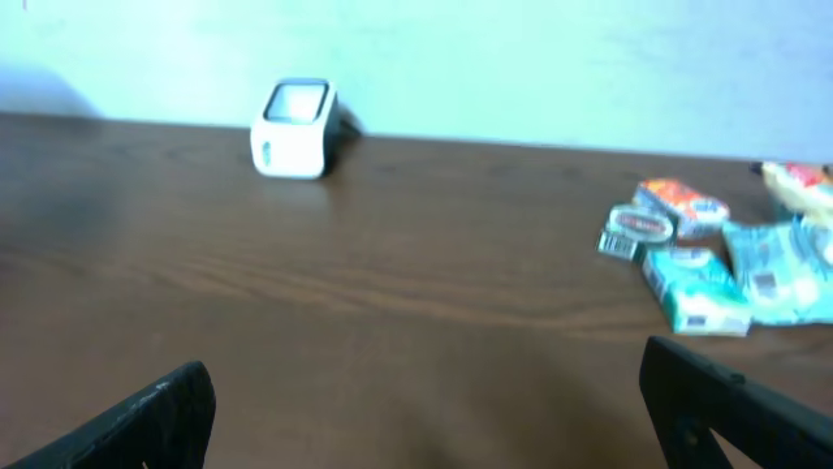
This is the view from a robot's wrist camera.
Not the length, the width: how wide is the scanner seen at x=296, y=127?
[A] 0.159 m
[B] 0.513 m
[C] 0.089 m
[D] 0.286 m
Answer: C
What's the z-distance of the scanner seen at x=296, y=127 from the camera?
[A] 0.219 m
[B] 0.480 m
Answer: B
